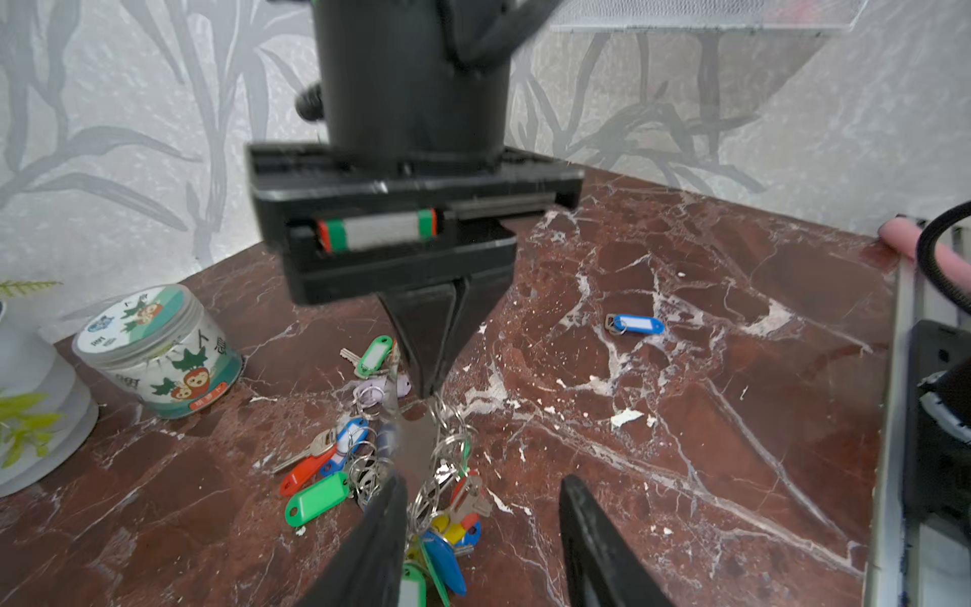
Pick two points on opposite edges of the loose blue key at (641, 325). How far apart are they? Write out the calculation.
True size ≈ 5.8 cm
Edges: (605, 323), (664, 327)
Apparent size = √((664 - 605)² + (327 - 323)²) = 59 px
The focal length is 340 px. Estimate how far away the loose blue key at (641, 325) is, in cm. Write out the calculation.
Distance from the camera = focal length × true size / apparent size = 340 × 5.8 / 59 = 33.4 cm
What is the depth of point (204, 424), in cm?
31.3
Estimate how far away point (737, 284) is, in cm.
38.3
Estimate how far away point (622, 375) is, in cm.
31.3
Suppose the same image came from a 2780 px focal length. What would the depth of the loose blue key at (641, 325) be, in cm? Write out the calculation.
Distance from the camera = focal length × true size / apparent size = 2780 × 5.8 / 59 = 273.3 cm
